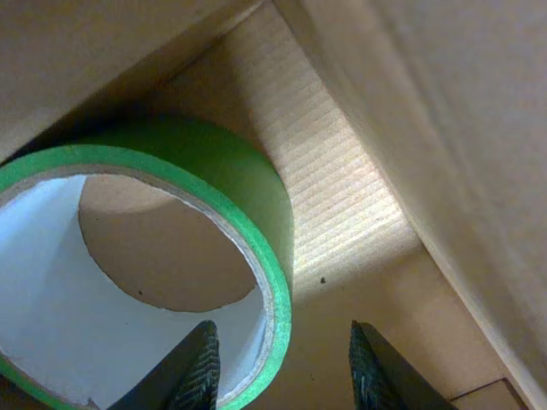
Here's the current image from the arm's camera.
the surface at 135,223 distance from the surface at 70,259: 2.6 centimeters
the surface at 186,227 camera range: 14.5 centimeters
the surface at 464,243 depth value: 13.6 centimeters
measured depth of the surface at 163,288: 15.7 centimeters
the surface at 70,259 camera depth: 14.1 centimeters
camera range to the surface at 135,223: 14.6 centimeters
